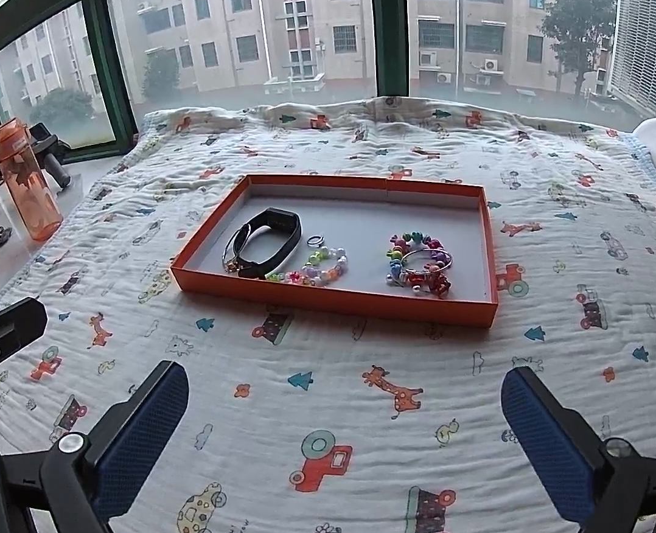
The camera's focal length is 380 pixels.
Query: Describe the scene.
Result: A shallow box with an orange rim sits on a white cloth printed with animals, trees and vehicles. Inside it are a black wristband and some colourful beaded items. Behind it, windows look out on a pale building, and two gripper fingers show in the foreground.
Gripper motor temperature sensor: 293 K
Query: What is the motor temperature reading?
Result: The gripper motor temperature reads 293 K.
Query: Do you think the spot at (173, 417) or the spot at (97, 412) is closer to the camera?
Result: spot at (173, 417)
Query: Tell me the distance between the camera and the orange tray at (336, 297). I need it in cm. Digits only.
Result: 30.6
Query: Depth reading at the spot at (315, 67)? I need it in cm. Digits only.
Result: 62.6
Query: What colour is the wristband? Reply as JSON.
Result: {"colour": "black"}
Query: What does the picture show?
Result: It shows a shallow box holding a black wristband and beaded trinkets on a patterned cloth near some windows, with gripper fingers in front.
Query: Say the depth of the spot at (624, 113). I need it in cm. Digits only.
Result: 53.2
